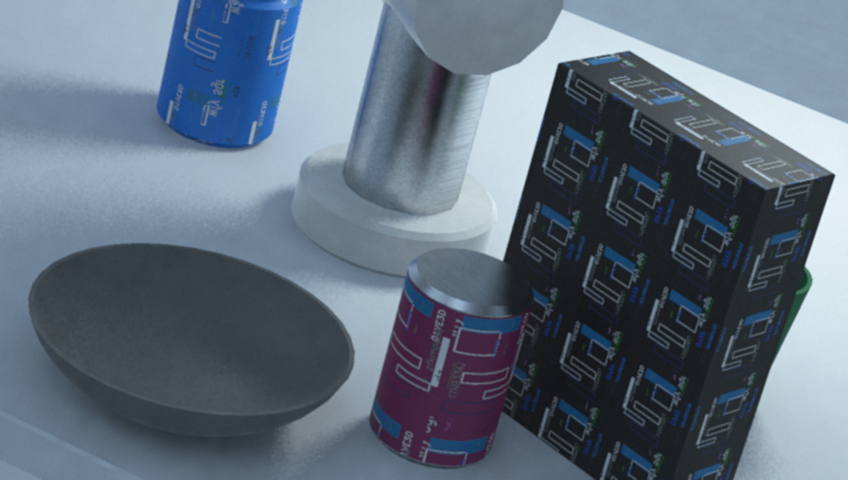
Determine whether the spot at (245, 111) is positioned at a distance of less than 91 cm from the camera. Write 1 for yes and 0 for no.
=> 0
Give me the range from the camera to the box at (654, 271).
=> 154 cm.
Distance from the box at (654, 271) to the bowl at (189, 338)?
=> 29 cm.
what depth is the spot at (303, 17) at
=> 212 cm.
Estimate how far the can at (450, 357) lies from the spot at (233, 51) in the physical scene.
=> 39 cm.
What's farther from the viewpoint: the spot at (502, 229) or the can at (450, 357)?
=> The spot at (502, 229).
